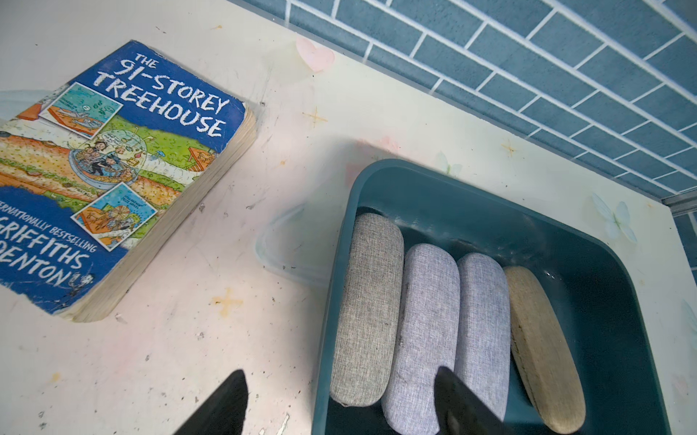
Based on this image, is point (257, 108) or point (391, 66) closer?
point (257, 108)

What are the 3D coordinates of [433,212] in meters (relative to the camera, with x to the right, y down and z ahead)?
(0.102, -0.019, 0.272)

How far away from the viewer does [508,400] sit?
264 millimetres

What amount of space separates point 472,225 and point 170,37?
1.276ft

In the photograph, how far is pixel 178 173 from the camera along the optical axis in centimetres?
19.6

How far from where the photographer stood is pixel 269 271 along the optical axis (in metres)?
0.229

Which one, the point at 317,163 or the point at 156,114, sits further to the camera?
the point at 317,163

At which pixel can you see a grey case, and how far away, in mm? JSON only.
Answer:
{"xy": [369, 312], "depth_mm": 207}

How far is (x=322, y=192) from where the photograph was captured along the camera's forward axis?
0.270 m

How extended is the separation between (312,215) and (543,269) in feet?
1.031

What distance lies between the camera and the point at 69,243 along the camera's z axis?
16.3 cm

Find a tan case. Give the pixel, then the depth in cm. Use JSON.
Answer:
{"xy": [543, 350], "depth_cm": 25.0}

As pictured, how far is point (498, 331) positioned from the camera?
0.236 meters

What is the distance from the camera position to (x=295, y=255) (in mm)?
240

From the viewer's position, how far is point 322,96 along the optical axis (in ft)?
1.011

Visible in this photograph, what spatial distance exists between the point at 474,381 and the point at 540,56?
403 mm

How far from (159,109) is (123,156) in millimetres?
50

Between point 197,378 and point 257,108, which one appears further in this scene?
point 257,108

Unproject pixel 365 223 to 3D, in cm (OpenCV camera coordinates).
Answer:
(2.3, -0.7, 23.9)
